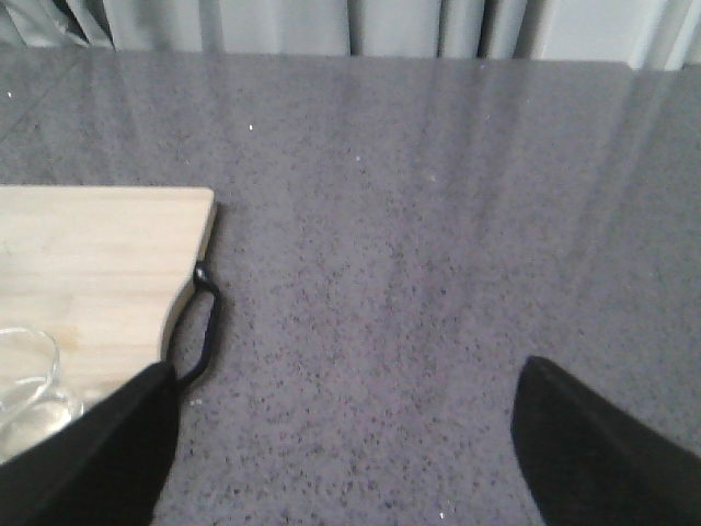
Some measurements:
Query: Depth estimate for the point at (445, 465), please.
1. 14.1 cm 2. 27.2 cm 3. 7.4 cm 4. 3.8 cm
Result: 2
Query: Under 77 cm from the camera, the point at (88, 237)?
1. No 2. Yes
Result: 2
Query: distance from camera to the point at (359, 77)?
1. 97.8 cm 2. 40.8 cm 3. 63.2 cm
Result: 3
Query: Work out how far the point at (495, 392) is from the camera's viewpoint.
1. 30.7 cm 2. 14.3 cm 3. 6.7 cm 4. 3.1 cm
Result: 1
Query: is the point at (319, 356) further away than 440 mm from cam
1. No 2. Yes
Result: 1
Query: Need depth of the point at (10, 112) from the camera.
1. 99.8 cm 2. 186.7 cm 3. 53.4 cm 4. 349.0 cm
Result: 3
